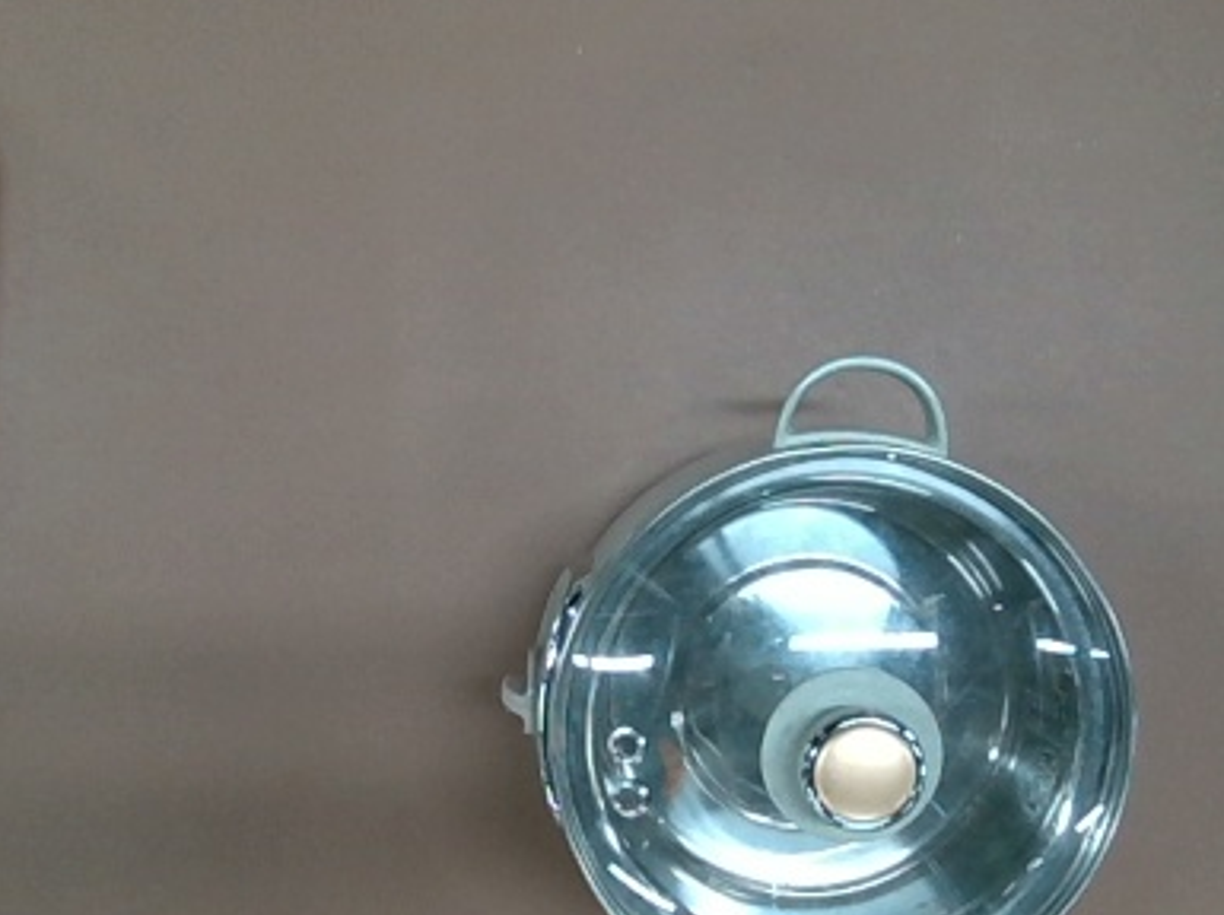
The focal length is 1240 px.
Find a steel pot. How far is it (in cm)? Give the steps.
Location: (825, 700)
Edge pixels: (602, 899), (1070, 549)
Size in pixels = √((1070 - 602)² + (899 - 549)²) = 584 px
Actual size ≈ 24.2 cm
Distance from the camera = focal length · actual size / size in pixels = 1240 · 24.2 / 584 = 51.4 cm
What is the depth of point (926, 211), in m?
0.613
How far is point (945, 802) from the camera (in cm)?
58.7
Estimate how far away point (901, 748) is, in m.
0.457
